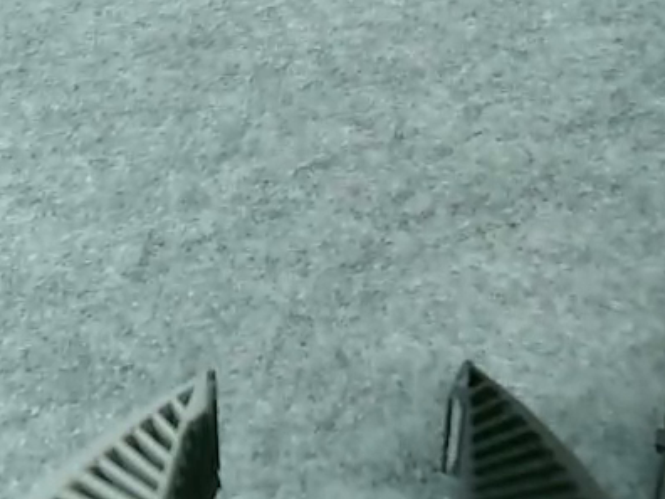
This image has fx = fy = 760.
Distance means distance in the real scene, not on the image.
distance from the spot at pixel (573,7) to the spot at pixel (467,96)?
The distance from the spot at pixel (573,7) to the spot at pixel (467,96) is 0.052m.

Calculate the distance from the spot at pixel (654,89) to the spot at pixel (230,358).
The vector from the spot at pixel (654,89) to the spot at pixel (230,358) has a length of 0.154m.

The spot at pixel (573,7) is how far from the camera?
The spot at pixel (573,7) sits 0.268m from the camera.

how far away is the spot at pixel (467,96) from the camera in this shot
The distance between the lens and the spot at pixel (467,96) is 0.254m.

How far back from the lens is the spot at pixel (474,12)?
The depth of the spot at pixel (474,12) is 0.275m.

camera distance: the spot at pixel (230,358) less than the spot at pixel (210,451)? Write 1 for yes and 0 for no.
0

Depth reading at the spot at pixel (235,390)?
By my estimate, the spot at pixel (235,390) is 0.210m from the camera.

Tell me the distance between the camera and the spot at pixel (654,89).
Along the camera's viewing axis, the spot at pixel (654,89) is 0.243m out.

